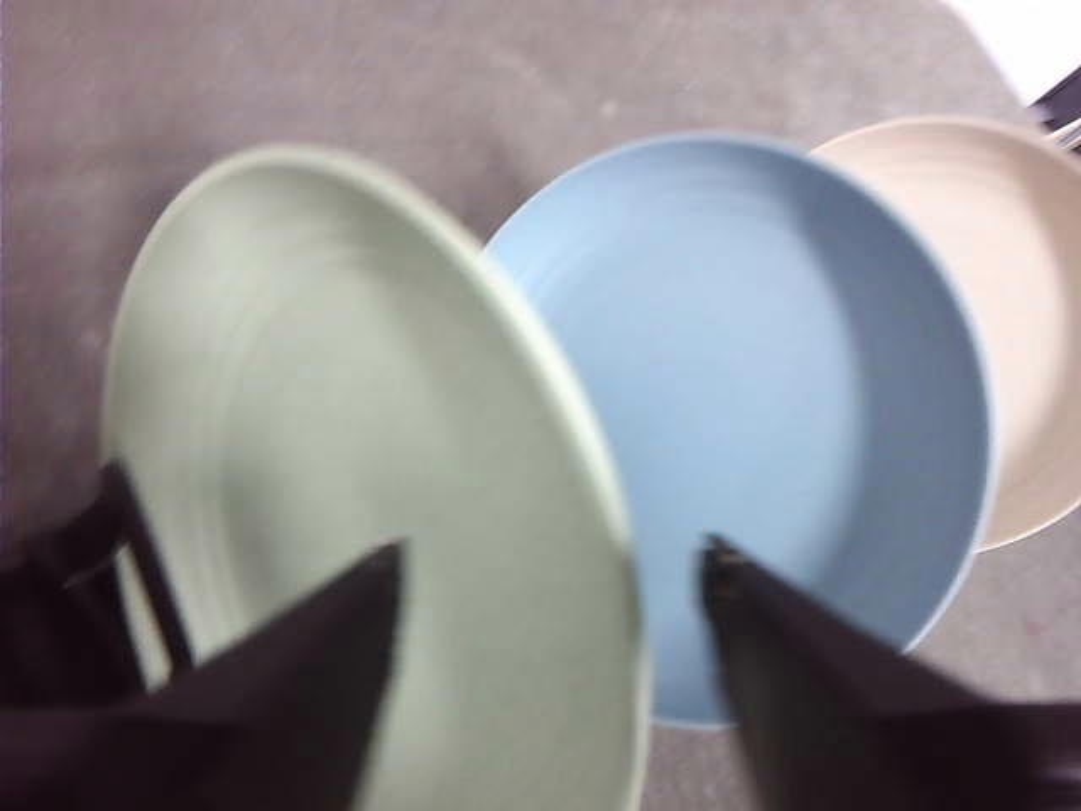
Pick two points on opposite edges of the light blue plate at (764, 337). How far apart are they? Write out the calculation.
Physical span ≈ 12.6 cm
Edges: (615, 455), (968, 329)
Span in the image = √((968 - 615)² + (455 - 329)²) = 375 px
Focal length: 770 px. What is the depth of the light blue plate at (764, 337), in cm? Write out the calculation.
Distance = focal length · physical span / span in the image = 770 · 12.6 / 375 = 25.9 cm
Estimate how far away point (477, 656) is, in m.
0.17
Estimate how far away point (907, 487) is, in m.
0.23
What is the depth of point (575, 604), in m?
0.14
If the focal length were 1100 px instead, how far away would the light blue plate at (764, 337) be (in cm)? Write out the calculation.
Distance = focal length · physical span / span in the image = 1100 · 12.6 / 375 = 37.0 cm
